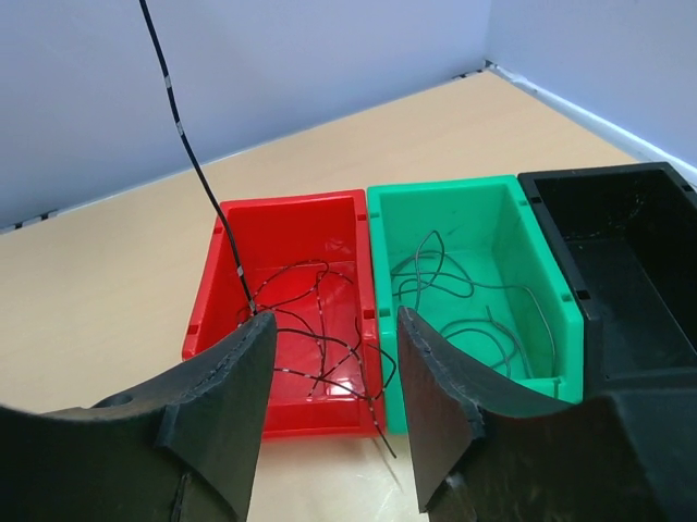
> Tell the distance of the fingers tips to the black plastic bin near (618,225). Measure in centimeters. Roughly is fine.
34 cm.
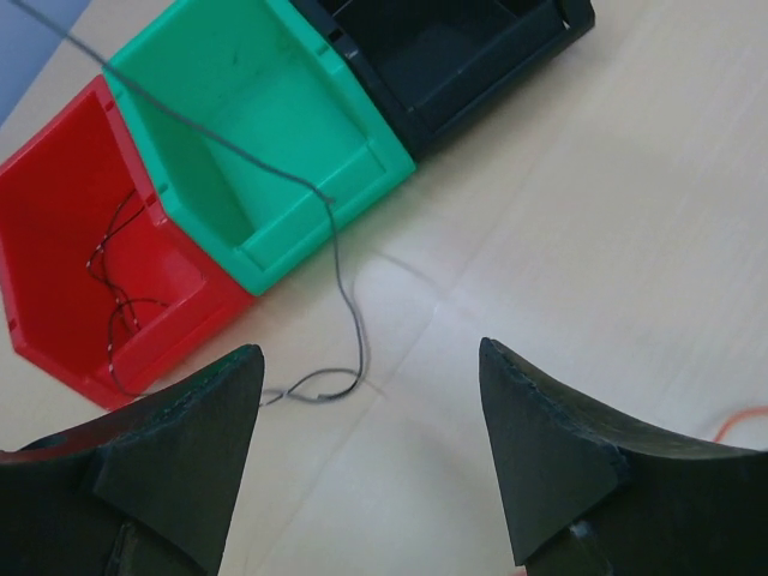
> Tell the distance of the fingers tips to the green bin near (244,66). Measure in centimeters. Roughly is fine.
29 cm.
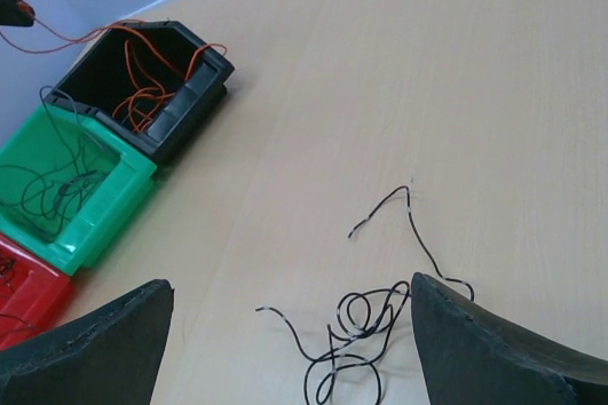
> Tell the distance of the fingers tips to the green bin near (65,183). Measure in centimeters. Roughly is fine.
43 cm.
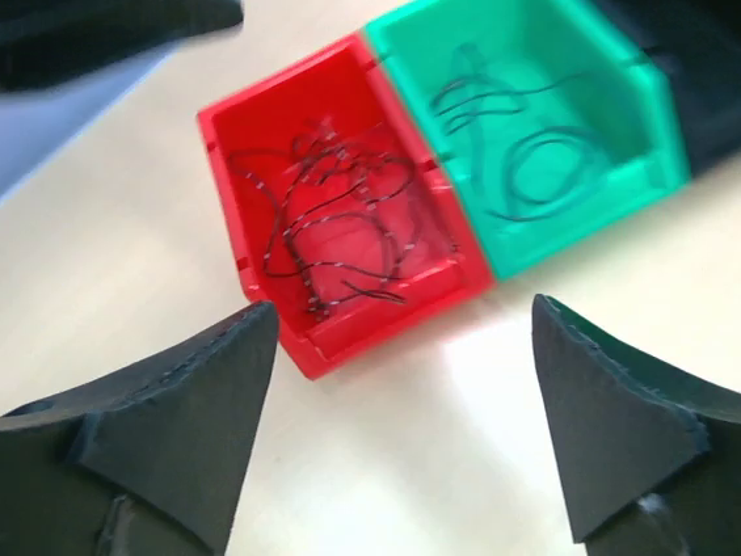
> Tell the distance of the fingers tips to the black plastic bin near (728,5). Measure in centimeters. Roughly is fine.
34 cm.
